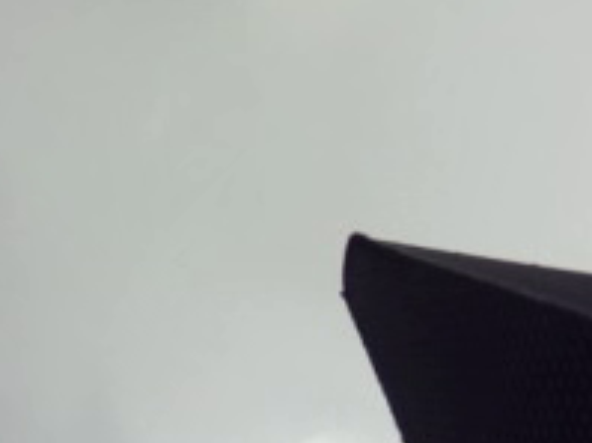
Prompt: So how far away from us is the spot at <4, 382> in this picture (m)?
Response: 0.231 metres, roughly.

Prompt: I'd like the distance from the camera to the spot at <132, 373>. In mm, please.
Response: It's roughly 251 millimetres from the lens.

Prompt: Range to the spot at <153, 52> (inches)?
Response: I'd estimate 11.6 inches.

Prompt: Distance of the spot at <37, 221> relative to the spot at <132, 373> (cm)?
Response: 7.1 centimetres or so.

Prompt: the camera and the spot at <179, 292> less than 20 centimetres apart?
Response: Nope.

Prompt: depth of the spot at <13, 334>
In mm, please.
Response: Close to 237 millimetres.

